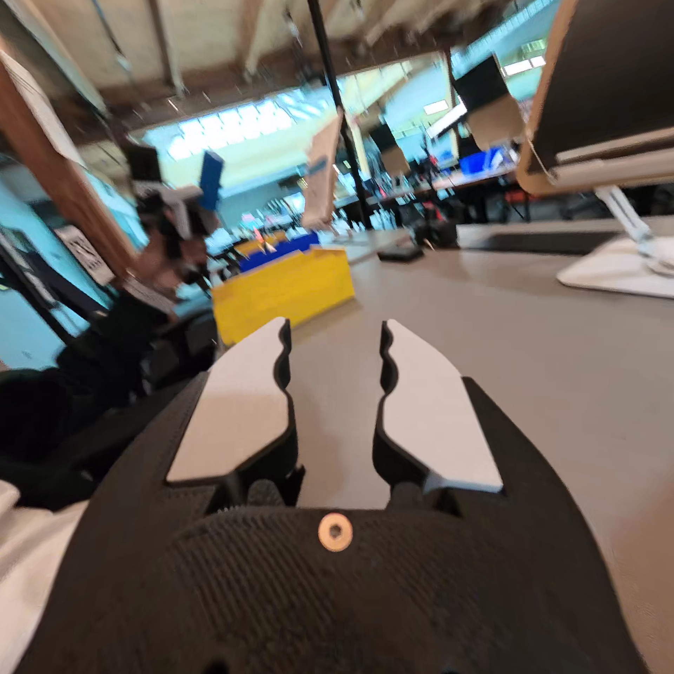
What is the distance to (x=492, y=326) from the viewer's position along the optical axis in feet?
1.180

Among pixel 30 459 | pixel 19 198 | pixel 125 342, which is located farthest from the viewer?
pixel 19 198

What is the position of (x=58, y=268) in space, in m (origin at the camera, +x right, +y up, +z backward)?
(-4.496, 1.106, -4.559)

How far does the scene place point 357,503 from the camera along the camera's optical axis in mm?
216

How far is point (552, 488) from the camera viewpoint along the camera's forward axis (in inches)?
2.45

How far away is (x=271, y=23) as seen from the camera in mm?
4182

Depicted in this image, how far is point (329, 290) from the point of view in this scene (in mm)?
580

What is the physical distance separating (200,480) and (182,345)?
112.0 centimetres

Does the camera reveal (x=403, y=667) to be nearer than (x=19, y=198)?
Yes

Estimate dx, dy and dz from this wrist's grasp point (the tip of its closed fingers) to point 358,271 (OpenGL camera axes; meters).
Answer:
(0.060, 0.176, -0.644)

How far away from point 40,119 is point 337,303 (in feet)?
5.835

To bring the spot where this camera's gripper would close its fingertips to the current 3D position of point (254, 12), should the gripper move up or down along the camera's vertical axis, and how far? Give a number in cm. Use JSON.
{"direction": "up", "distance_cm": 422.5}

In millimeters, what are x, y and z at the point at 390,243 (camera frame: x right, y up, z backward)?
(178, 309, -933)

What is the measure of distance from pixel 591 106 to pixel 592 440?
0.345 m

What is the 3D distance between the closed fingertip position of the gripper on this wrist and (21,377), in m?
0.445

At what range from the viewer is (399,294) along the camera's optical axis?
1.810ft

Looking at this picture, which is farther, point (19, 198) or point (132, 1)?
point (19, 198)

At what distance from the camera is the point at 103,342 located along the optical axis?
433 millimetres

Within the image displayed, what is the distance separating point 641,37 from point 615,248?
0.833ft

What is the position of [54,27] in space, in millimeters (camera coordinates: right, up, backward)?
(-3106, 3404, -3114)

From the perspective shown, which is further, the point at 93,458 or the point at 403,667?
the point at 93,458

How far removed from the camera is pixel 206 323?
3.736ft

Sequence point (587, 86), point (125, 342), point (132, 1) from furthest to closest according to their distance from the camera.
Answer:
point (132, 1)
point (125, 342)
point (587, 86)

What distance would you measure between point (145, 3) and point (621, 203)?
17.354ft

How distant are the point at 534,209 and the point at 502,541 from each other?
4.454 m

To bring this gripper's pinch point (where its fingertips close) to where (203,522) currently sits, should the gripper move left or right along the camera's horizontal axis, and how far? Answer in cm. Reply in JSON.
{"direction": "left", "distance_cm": 2.4}

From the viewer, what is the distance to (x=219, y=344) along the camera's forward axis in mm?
652
